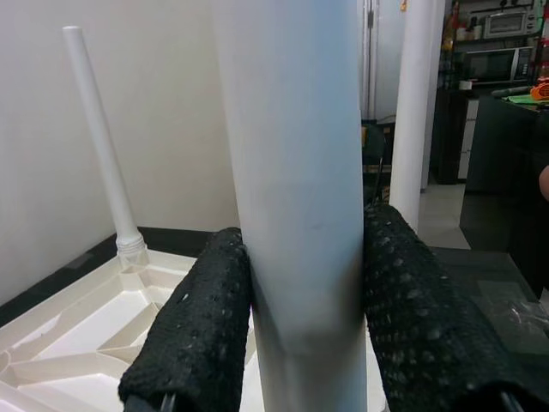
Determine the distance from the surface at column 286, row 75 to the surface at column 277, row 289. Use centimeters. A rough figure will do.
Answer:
5 cm
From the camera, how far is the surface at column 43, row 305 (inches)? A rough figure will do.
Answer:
20 in
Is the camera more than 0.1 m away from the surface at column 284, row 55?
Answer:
no
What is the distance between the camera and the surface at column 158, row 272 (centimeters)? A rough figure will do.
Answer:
59 cm
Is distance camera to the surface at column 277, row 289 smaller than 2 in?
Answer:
no
